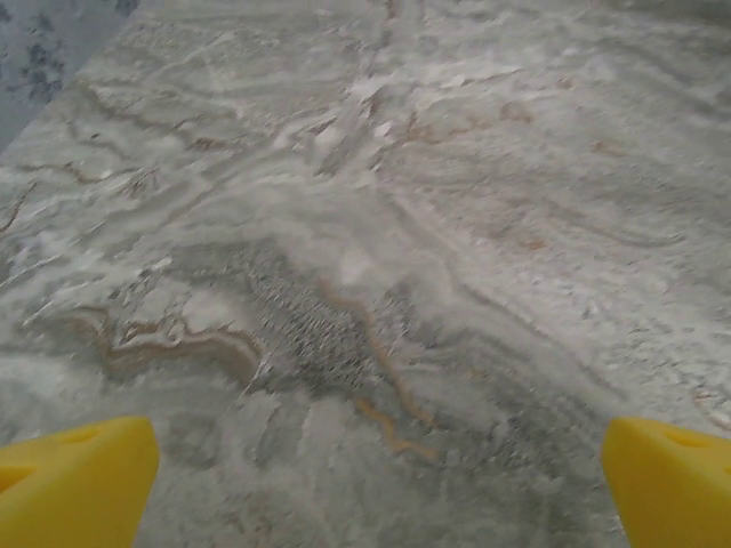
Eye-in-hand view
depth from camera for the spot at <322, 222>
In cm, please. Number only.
17.5
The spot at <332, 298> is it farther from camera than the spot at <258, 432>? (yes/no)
Yes.
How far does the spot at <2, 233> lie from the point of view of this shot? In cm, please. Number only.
18.2
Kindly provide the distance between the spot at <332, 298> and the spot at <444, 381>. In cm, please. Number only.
4.7
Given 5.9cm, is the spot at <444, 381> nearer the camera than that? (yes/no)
No.
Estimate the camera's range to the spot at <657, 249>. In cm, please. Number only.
15.9
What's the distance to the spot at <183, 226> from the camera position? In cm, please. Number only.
17.8
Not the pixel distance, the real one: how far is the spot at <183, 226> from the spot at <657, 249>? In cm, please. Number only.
17.9
